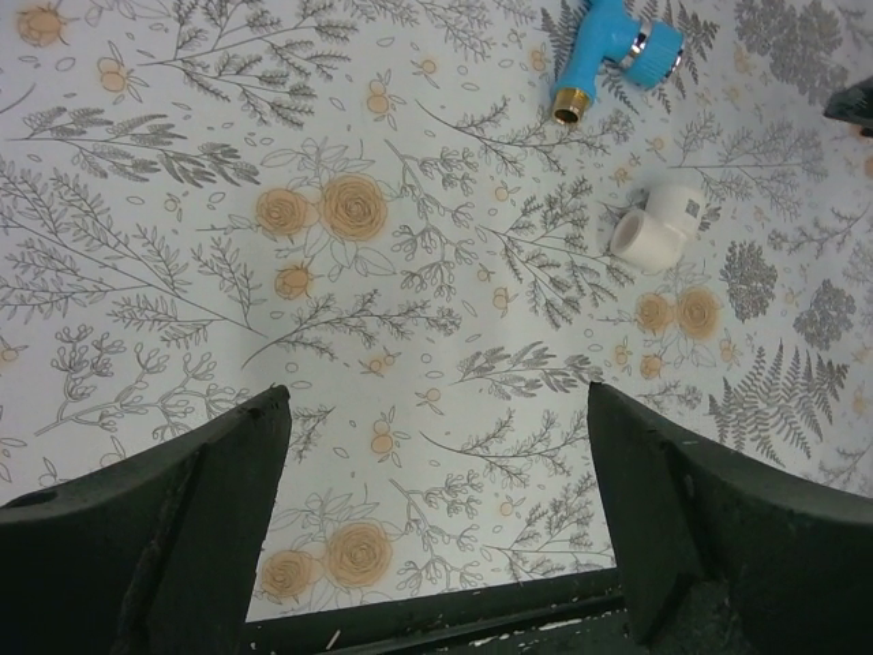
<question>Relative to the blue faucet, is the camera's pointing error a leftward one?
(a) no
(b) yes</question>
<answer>b</answer>
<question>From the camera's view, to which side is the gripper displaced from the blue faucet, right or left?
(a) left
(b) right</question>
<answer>a</answer>
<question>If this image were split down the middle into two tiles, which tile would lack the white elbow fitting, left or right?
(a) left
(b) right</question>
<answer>a</answer>
